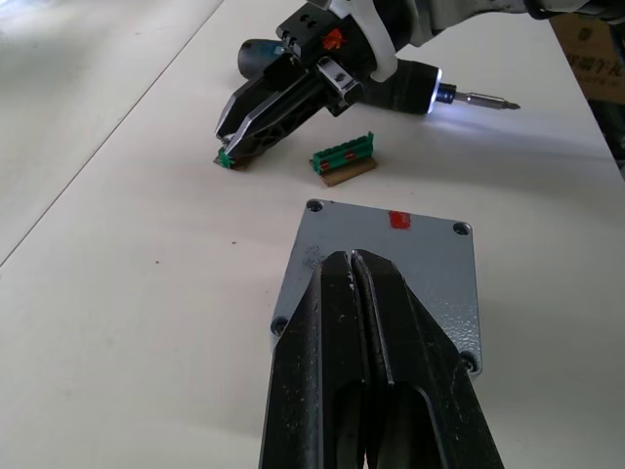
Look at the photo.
Prompt: Report the depth value at the glowing screwdriver seen at <410, 87>. Measure in inches.
Response: 11.9 in

Prompt: Report the depth value at the lid seen at <430, 270>. Measure in inches.
Response: 6.3 in

Prompt: Report the depth value at the surface at <22, 16>. Measure in inches.
Response: 16.9 in

Prompt: Report the depth value at the surface at <244, 141>. Measure in inches.
Response: 10.0 in

Prompt: Report the depth value at the surface at <138, 225>. Measure in inches.
Response: 9.7 in

Prompt: Report the depth value at the surface at <333, 207>. Measure in inches.
Response: 7.2 in

